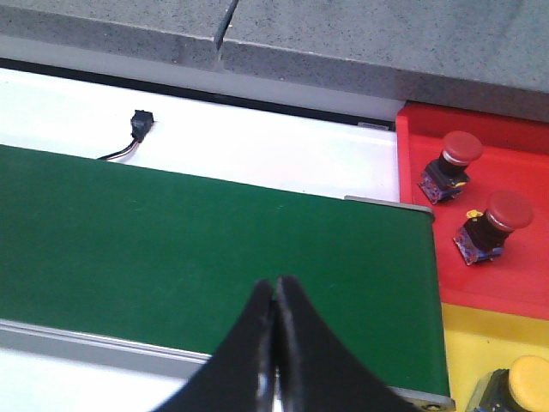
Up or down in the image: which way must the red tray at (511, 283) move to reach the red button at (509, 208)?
Up.

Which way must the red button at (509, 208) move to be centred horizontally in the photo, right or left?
Left.

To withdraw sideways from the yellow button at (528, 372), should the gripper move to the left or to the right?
Left.

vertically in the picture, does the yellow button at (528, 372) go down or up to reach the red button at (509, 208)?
Up.

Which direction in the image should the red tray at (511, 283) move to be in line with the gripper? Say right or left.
Left.

